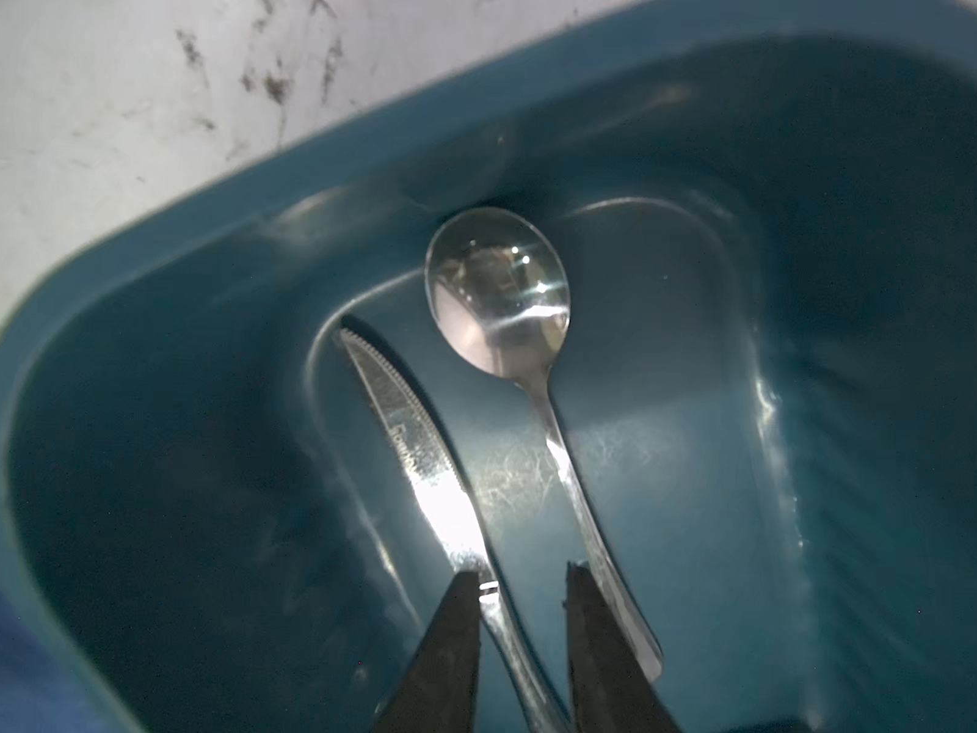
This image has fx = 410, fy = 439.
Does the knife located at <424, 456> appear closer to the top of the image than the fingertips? Yes.
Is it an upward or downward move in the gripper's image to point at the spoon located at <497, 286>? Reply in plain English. Up, toward the spoon located at <497, 286>.
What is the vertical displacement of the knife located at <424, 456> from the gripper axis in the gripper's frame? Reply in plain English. Should be 0.3 centimetres up.
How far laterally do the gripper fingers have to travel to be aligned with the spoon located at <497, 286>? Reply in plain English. Should be 0.3 centimetres left.
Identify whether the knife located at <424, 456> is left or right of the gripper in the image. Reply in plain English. It's left for the knife located at <424, 456>.
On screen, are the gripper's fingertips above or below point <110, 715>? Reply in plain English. In the picture, the gripper's fingertips are above point <110, 715>.
